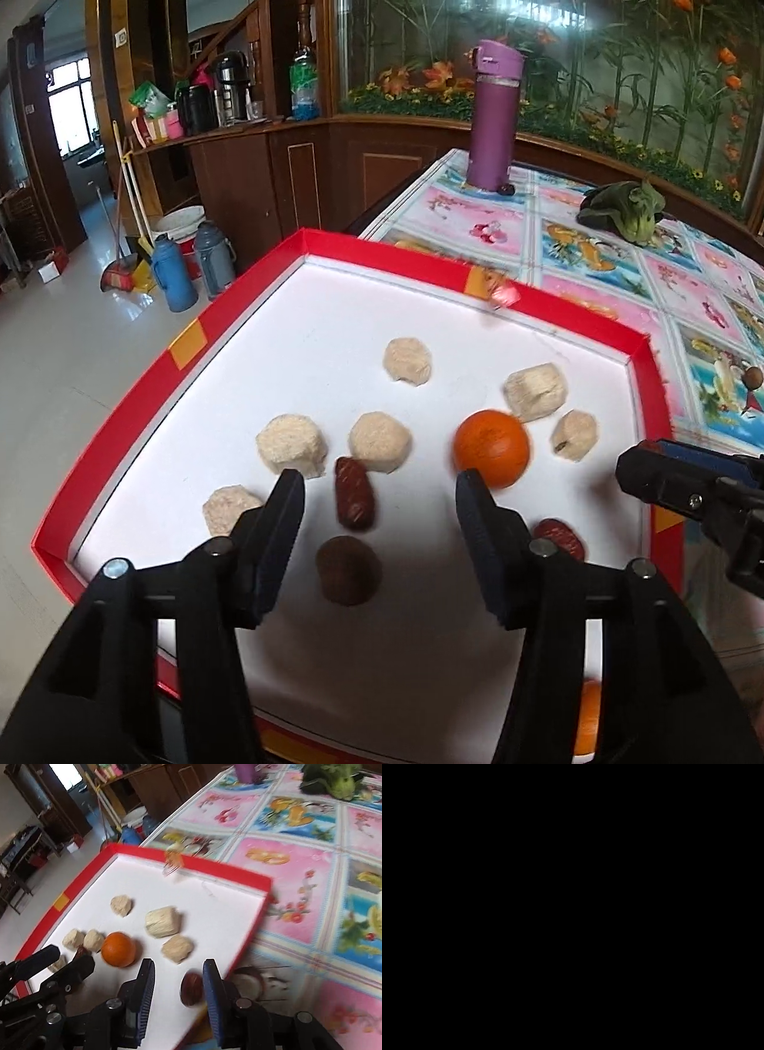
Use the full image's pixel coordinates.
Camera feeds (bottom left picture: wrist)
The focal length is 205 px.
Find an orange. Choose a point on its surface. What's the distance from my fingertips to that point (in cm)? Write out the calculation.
Where the fingertips would meet: at (180, 967), depth ≈ 12.9 cm
Orange: at (118, 949), depth ≈ 16.8 cm
Ahead = object depth - fingertip depth = 16.8 - 12.9 = 3.9 cm
Right of the fingertips ≈ -5.2 cm
Down from the fingertips ≈ -0.4 cm
Distance = √(ahead² + right² + down²) = √(3.9² + (-5.2)² + (-0.4)²) = 6.5 cm
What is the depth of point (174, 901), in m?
0.217
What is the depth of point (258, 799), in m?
0.305
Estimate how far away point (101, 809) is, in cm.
180.9
